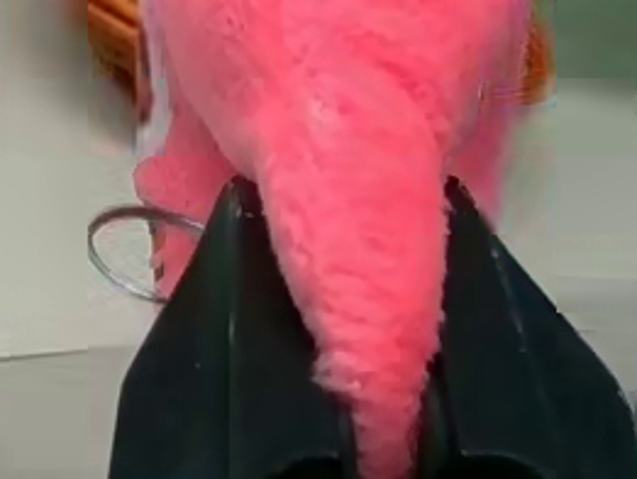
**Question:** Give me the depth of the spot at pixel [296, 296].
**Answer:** 2.7 in.

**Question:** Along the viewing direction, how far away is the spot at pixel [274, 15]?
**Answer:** 3.1 in.

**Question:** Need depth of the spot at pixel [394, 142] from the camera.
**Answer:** 2.8 in.

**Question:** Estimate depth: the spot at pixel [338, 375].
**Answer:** 2.6 in.

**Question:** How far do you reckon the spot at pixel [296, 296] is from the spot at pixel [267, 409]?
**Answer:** 0.3 in.

